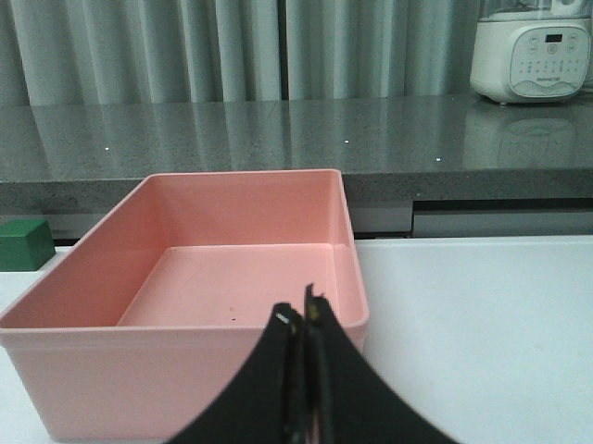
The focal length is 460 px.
1. How far away from the viewer does the pink bin near (185, 351) sit? (Unit: metres) Use a full sentence.
The camera is separated from the pink bin near (185, 351) by 0.287 m.
2. How far away from the viewer does the spot at (212, 98) sit? (Unit: metres) Use a full sentence.
The camera is separated from the spot at (212, 98) by 1.196 m.
3. How far away from the viewer does the spot at (62, 373) sit? (Unit: metres) Use a full sentence.
The camera is separated from the spot at (62, 373) by 0.297 m.
4. How far away from the viewer does the spot at (31, 253) sit? (Unit: metres) Use a full sentence.
The camera is separated from the spot at (31, 253) by 0.554 m.
5. How far away from the viewer does the spot at (136, 352) sit? (Unit: metres) Use a full sentence.
The camera is separated from the spot at (136, 352) by 0.288 m.
6. How far away from the viewer does the spot at (69, 42) sit? (Unit: metres) Use a full sentence.
The camera is separated from the spot at (69, 42) by 1.184 m.
7. Find the distance between the spot at (305, 244) and the camera. (Unit: metres) Use a full sentence.
The distance from the camera to the spot at (305, 244) comes out to 0.591 m.
8. Camera distance of the spot at (208, 198)? (Unit: metres) Use a full sentence.
The spot at (208, 198) has a depth from the camera of 0.570 m.
